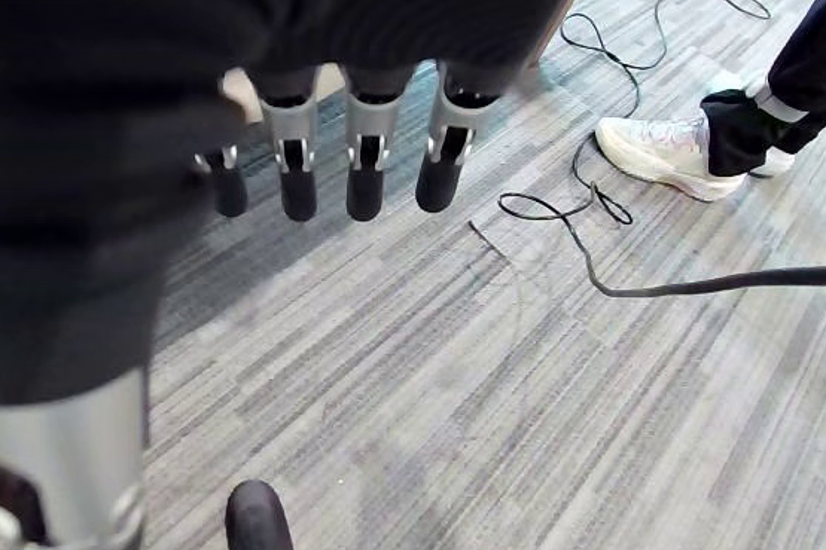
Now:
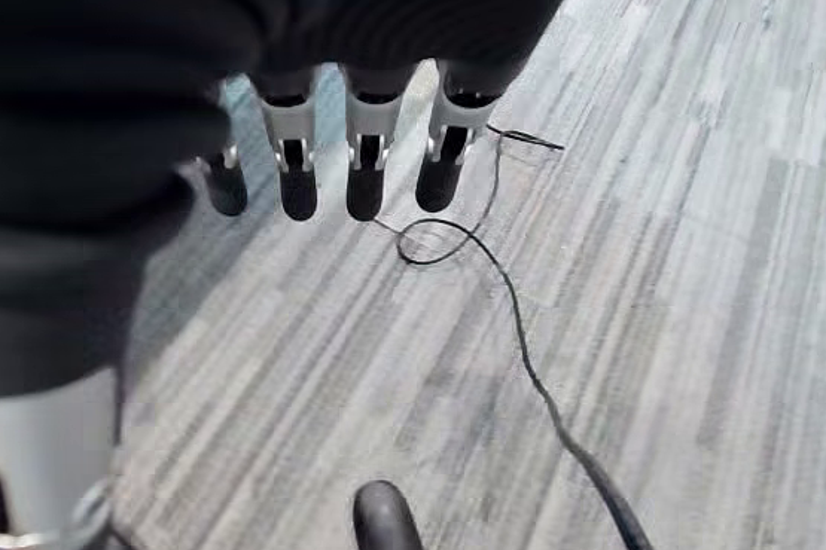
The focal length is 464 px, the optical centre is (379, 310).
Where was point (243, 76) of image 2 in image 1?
on the gripper
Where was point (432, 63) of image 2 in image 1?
on the gripper
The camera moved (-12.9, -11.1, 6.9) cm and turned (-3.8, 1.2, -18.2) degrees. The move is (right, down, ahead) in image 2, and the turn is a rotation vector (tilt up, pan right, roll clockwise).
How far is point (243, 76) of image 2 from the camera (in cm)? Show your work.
In image 1: it moves with the camera, so can't triangulate
Depth by eye: about 9.8 cm
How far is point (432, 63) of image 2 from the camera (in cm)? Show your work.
In image 1: it moves with the camera, so can't triangulate
Depth by eye: about 8.3 cm
